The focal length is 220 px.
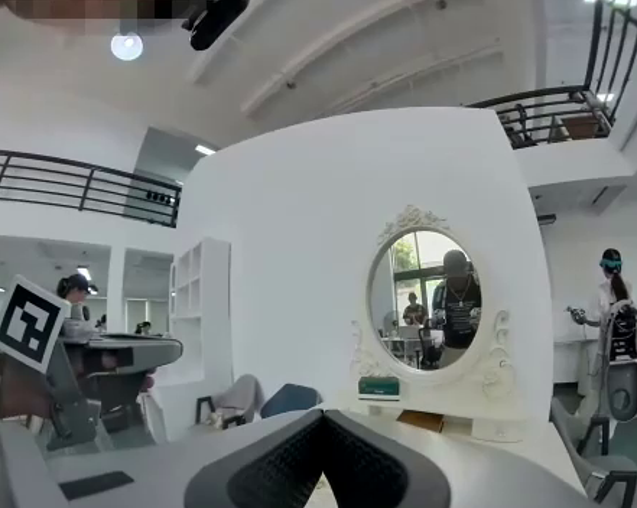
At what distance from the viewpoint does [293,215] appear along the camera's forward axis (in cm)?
133.7

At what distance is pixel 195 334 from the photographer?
72.64 inches

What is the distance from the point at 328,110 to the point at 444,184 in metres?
4.890

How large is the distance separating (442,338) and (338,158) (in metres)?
1.041

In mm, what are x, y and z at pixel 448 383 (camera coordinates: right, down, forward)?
(459, 434, 596)

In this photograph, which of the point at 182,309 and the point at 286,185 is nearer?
the point at 286,185

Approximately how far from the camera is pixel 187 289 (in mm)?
2023

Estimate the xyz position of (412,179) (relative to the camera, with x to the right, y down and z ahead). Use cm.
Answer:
(39.0, -32.7, 88.4)

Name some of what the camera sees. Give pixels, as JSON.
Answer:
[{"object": "mirror", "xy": [435, 289]}]

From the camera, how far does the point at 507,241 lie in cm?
60.4

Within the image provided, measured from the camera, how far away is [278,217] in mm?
1444

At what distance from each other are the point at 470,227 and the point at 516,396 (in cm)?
60.2

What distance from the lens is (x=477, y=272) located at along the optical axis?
64.5cm

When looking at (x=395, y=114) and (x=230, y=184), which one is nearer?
(x=395, y=114)

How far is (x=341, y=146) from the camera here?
47.67 inches

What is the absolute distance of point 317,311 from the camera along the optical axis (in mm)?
1068

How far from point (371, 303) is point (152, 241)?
12.935 feet

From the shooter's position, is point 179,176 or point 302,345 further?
point 179,176
